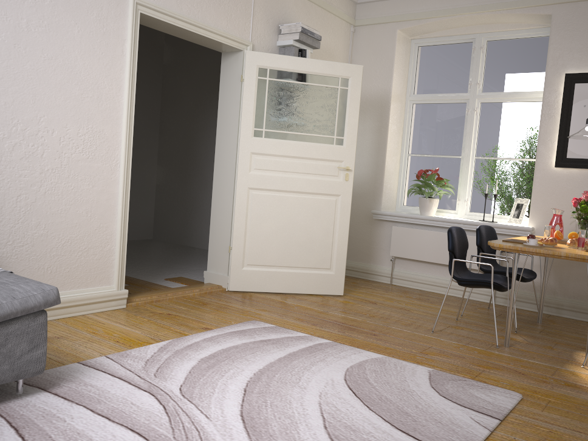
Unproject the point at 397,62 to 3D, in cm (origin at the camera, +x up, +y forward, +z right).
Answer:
(177, 600, 116)

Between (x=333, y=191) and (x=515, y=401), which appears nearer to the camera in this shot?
(x=515, y=401)

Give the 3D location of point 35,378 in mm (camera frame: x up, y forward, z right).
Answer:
(-757, 2634, -1234)

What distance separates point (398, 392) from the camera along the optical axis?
108 inches

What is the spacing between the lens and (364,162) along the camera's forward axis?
6196mm

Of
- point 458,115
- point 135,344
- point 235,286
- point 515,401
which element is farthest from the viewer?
point 458,115

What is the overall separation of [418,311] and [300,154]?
1764mm

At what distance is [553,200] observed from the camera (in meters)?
4.97

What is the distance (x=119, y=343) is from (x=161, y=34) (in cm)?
614

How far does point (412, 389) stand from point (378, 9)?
15.2 feet

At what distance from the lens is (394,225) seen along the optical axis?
5.97 m

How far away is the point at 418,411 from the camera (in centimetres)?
253

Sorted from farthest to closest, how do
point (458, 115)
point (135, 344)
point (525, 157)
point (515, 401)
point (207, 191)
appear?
1. point (207, 191)
2. point (458, 115)
3. point (525, 157)
4. point (135, 344)
5. point (515, 401)

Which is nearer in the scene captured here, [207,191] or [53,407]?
[53,407]

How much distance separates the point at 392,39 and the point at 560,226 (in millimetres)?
2807

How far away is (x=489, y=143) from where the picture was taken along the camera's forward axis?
225 inches

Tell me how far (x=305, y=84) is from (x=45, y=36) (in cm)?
221

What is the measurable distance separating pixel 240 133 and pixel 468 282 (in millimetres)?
2343

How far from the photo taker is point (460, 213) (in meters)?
5.87

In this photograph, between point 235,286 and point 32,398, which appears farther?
point 235,286

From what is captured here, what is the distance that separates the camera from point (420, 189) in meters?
5.79

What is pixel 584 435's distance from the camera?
7.87 feet

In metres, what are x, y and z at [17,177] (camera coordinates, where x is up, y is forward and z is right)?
(0.26, 3.41, -1.70)
